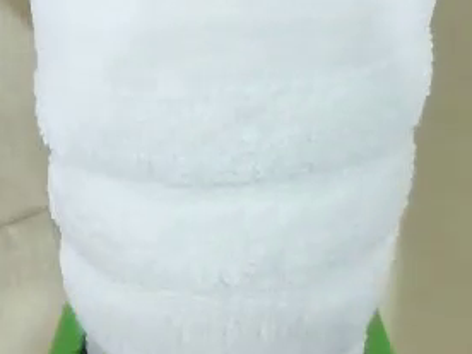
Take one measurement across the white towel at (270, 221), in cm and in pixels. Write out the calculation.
Actual size ≈ 5.7 cm
Endpoints: (61, 233), (401, 215)
Size in the image = √((401 − 61)² + (233 − 215)²) = 340 px
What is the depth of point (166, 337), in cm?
10.0
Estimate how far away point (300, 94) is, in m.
0.082
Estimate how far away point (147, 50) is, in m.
0.079
